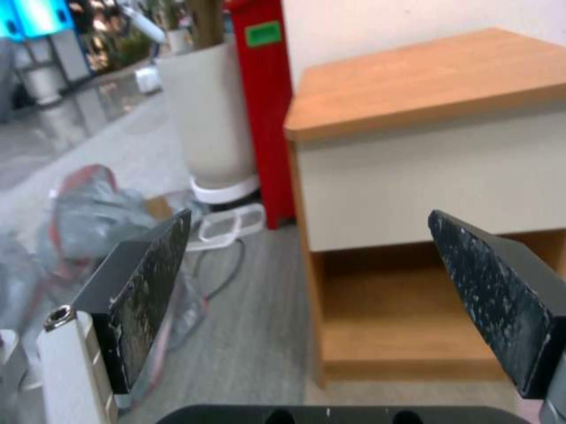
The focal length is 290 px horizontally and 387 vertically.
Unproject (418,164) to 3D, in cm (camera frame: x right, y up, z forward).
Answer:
(18.3, 4.8, 38.7)

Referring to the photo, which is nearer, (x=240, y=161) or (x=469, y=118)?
(x=469, y=118)

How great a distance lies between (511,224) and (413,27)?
390 millimetres

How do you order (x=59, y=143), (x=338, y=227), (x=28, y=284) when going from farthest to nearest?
(x=59, y=143) → (x=28, y=284) → (x=338, y=227)

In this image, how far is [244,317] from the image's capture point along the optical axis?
0.792 metres

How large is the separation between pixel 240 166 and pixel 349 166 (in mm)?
758

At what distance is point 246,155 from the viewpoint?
1.105 meters

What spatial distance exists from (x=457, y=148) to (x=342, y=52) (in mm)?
372

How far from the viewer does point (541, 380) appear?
2.96 inches

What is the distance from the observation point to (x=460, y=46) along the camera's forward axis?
1.717 feet

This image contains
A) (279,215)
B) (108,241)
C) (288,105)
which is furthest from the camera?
(279,215)

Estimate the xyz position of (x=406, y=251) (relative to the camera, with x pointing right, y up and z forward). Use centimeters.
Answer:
(31.9, -7.8, 74.2)

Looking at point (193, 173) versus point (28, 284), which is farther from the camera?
point (193, 173)

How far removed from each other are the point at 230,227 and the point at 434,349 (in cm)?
74.5

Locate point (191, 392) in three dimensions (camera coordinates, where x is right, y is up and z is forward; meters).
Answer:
(-0.210, -0.311, 0.655)

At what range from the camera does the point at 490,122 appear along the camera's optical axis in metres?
0.349

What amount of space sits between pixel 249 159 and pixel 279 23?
1.386ft

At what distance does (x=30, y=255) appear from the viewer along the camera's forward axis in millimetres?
618

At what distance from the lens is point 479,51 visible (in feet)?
1.543

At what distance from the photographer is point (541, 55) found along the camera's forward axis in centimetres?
39.1

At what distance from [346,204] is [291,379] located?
36.7cm

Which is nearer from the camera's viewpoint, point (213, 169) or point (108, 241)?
point (108, 241)

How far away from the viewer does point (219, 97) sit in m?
0.987
